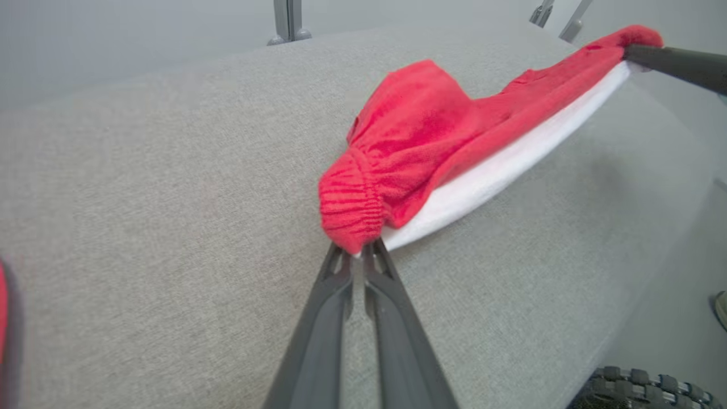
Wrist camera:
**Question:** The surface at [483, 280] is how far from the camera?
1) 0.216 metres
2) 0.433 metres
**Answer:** 1) 0.216 metres

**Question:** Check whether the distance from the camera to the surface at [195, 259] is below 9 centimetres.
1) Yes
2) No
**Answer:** 2) No

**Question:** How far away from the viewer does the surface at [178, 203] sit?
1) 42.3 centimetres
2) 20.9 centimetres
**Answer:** 2) 20.9 centimetres

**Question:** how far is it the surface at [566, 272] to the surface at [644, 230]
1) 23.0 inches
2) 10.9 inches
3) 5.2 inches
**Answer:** 3) 5.2 inches

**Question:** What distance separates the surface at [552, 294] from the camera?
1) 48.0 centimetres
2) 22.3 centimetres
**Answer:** 2) 22.3 centimetres

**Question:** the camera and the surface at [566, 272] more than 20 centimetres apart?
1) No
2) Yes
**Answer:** 2) Yes

